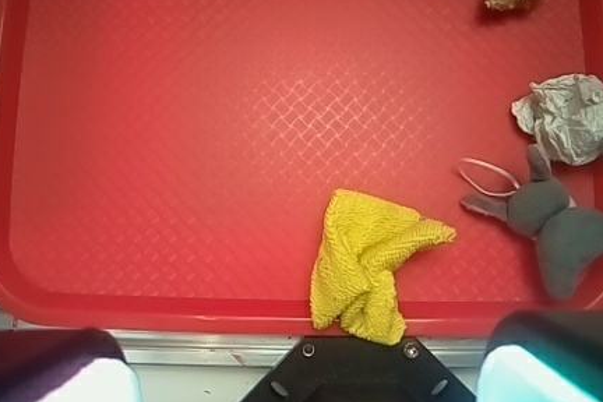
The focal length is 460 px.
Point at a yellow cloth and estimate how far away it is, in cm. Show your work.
Location: (373, 233)
Edges: (357, 335), (395, 205)
Size in the image = sqrt((395 - 357)^2 + (335 - 205)^2) = 135 px
Real size ≈ 7.6 cm
Depth = focal length * real size / size in the image = 460 * 7.6 / 135 = 25.9 cm
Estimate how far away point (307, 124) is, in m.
0.29
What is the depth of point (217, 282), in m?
0.28
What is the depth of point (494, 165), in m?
0.28
